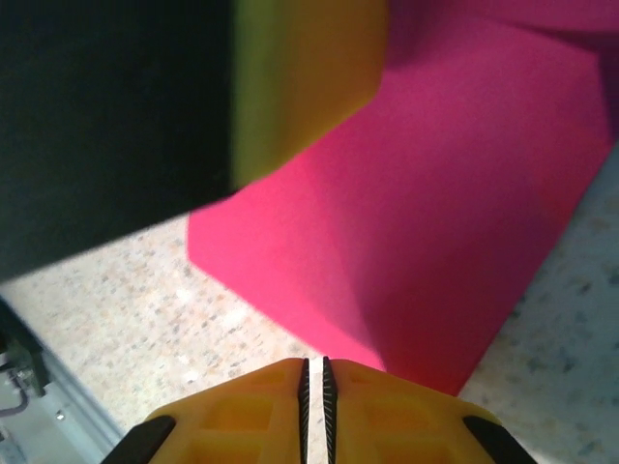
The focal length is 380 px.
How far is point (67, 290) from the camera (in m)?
0.237
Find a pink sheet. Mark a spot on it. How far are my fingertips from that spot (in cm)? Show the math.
Where the fingertips would meet: pixel (316, 376), depth ≈ 9.3 cm
Pink sheet: pixel (394, 244), depth ≈ 8.7 cm
Forward = object depth - fingertip depth = 8.7 - 9.3 = -0.6 cm
Right of the fingertips ≈ 1.8 cm
Down from the fingertips ≈ -3.3 cm
Total distance = √(forward² + right² + down²) = √((-0.6)² + 1.8² + (-3.3)²) = 3.8 cm
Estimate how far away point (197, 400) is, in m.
0.067
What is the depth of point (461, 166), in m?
0.072
